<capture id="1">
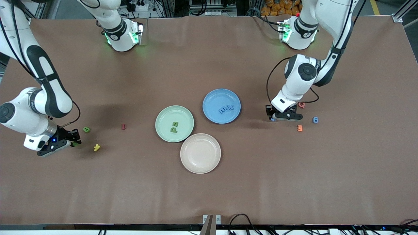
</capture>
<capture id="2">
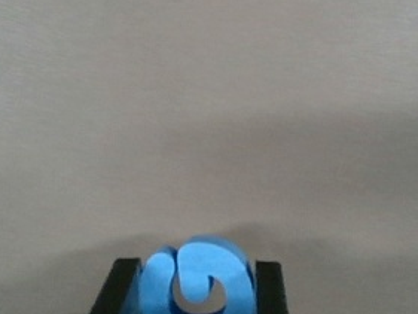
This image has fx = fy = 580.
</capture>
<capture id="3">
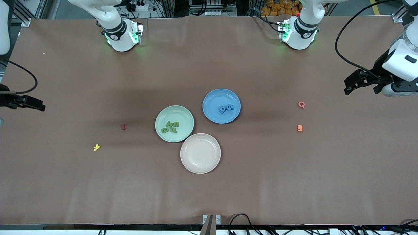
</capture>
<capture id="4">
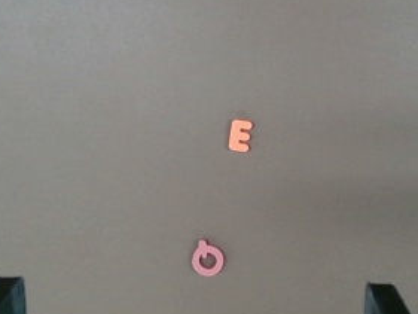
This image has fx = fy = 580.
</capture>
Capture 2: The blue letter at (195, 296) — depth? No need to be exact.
6 inches
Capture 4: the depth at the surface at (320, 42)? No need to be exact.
23 inches
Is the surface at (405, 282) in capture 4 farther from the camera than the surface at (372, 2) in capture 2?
Yes
